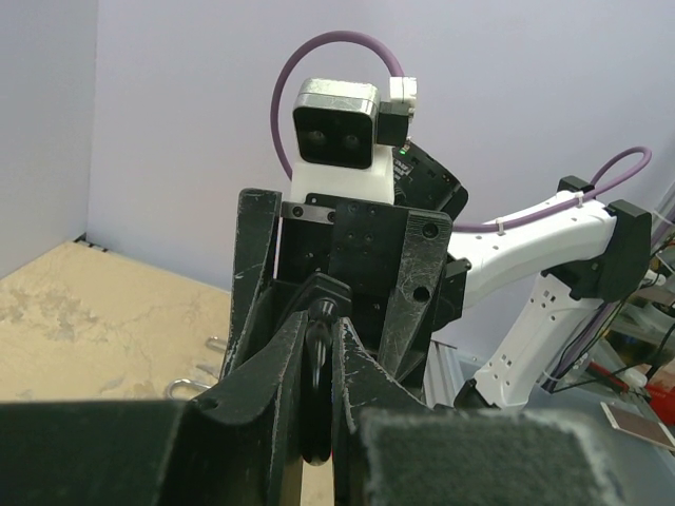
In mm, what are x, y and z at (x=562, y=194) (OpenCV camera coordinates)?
(230, -65, 431)

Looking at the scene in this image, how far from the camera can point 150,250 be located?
2.837 feet

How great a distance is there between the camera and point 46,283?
2.242 feet

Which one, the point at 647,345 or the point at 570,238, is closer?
the point at 570,238

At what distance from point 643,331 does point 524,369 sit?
970mm

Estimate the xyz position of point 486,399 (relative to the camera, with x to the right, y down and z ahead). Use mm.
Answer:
(196, 196, 562)

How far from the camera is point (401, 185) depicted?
0.29 meters

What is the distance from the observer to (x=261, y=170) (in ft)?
2.53

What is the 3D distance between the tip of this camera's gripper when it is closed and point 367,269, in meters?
0.08

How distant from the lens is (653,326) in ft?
4.06

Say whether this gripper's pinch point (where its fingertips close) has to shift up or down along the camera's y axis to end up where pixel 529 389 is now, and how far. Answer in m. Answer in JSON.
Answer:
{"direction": "down", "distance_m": 0.154}

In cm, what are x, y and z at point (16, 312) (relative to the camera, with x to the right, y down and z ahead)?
(-49.3, 8.4, 61.1)

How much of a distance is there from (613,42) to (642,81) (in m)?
0.08

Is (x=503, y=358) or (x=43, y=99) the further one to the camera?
(x=43, y=99)

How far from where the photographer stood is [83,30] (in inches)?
25.97

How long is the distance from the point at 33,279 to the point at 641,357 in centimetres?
156.1

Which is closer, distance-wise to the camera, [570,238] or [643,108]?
[570,238]

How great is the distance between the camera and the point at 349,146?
219 mm

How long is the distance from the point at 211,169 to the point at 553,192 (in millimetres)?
630

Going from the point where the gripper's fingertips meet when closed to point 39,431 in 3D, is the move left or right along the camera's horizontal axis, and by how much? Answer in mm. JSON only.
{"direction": "left", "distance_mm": 16}

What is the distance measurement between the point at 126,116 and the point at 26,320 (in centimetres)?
39.0

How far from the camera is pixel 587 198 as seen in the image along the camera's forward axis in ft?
1.39

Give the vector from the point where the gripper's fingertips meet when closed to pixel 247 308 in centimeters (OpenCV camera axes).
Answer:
(-3.8, 0.0, 4.7)

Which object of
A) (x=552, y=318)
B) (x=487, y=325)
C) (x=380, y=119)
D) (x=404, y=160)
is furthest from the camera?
(x=487, y=325)

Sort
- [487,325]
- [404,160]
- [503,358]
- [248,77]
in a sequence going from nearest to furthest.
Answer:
[404,160] → [503,358] → [248,77] → [487,325]

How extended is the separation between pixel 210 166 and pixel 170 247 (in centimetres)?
20.4

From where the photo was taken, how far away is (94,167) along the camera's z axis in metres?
0.80
